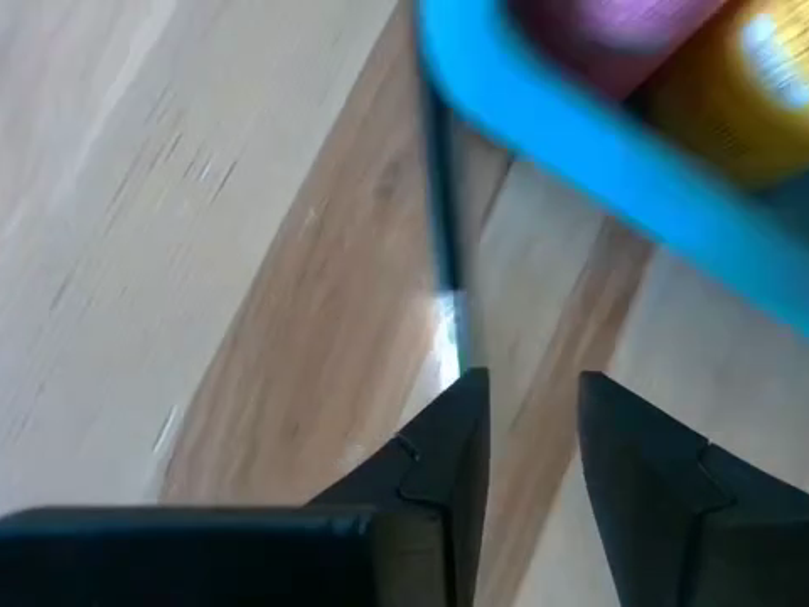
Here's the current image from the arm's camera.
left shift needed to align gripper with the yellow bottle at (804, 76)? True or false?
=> False.
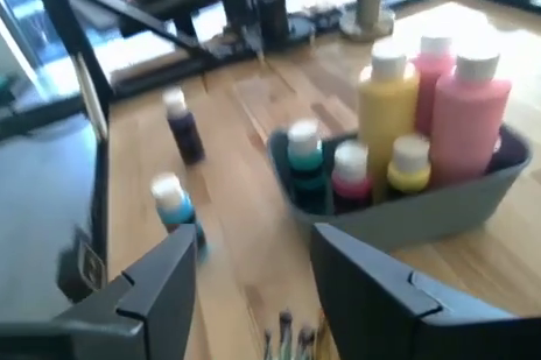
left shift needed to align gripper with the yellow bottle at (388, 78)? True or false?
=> False.
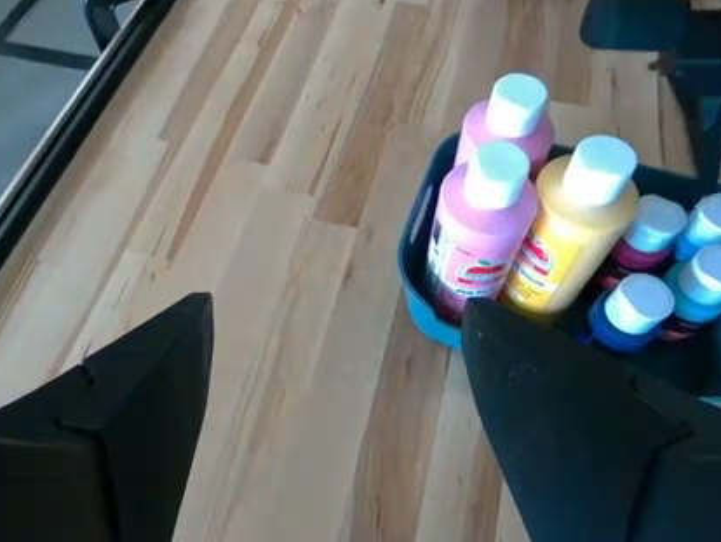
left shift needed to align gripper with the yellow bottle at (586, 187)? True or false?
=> False.
